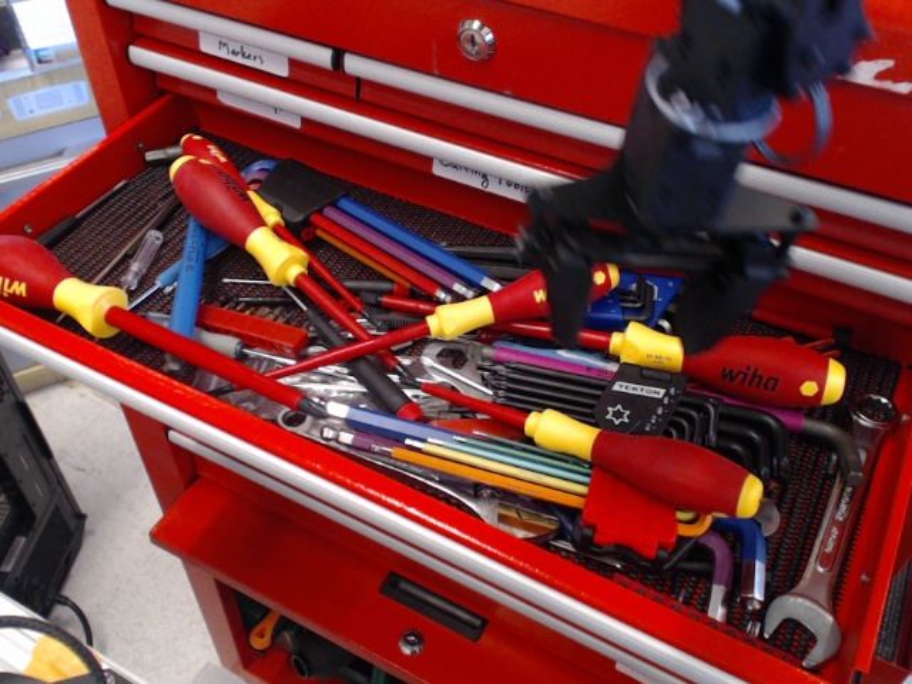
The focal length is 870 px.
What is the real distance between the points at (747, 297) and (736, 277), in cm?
1.2
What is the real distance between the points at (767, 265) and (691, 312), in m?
0.049
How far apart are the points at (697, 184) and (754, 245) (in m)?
0.043
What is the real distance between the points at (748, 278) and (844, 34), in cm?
9.2
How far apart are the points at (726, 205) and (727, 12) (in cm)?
6.8
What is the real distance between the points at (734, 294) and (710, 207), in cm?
4.2
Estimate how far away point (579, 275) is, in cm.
30.4
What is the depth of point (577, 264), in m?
0.300
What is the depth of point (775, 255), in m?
0.313
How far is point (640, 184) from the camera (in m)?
0.290
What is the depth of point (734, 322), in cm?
32.4
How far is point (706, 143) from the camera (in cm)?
25.4
